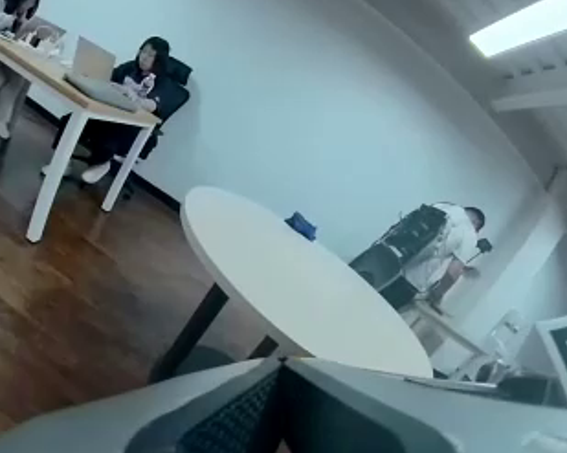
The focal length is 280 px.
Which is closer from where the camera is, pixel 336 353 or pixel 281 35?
pixel 336 353

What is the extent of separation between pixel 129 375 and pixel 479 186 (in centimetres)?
303.7

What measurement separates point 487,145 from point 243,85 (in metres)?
2.318

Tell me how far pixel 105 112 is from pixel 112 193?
2.540ft

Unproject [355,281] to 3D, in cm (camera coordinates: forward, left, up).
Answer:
(112.2, -29.8, -23.0)

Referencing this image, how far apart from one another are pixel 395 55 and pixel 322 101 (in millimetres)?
776

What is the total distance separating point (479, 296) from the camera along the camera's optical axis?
242.2cm

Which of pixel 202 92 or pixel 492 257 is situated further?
pixel 492 257

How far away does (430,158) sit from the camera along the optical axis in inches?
90.29

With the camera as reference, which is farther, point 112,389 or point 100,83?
point 100,83

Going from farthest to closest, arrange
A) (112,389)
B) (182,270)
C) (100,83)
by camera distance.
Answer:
(182,270)
(100,83)
(112,389)

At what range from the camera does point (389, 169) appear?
2.318 meters

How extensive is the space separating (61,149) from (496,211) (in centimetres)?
340.8

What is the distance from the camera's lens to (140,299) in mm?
1239

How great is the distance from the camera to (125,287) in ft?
4.070

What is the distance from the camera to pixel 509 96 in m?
1.844

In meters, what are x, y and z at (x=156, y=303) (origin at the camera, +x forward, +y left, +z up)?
(1.298, 0.636, -0.387)

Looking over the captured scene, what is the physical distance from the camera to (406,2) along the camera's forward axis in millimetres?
1869

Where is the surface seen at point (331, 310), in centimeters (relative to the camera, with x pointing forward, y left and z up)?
(67.7, -12.0, -21.4)

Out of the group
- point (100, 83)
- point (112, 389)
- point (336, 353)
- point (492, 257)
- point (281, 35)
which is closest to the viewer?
point (336, 353)

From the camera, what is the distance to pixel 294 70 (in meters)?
2.104

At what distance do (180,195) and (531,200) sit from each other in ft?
11.654

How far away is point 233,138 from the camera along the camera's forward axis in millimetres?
2241
